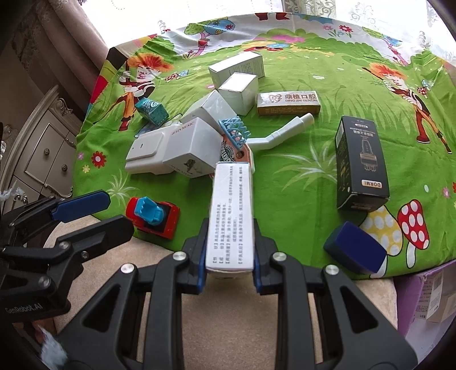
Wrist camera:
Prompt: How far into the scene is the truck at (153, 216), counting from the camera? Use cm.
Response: ~14.3 centimeters.

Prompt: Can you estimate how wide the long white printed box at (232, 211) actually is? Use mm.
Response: ~24 millimeters.

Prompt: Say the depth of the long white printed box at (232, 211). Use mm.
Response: ~95 millimeters.

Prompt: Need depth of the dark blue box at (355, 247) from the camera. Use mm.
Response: ~95 millimeters.

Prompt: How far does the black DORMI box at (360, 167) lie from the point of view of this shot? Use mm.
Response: ~110 millimeters.

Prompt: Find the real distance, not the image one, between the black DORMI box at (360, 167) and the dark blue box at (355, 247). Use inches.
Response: ~2.4 inches.

